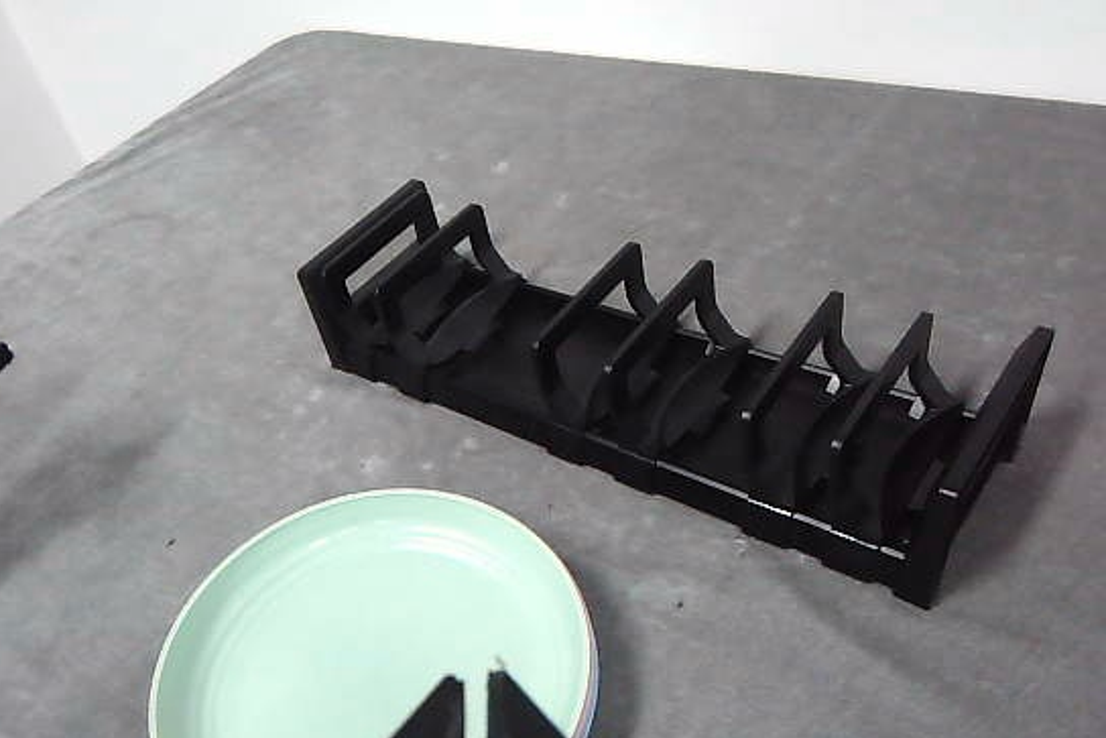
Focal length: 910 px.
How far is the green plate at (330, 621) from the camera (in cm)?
42.3
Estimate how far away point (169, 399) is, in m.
0.65
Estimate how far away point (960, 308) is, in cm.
55.2
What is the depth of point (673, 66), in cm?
84.1
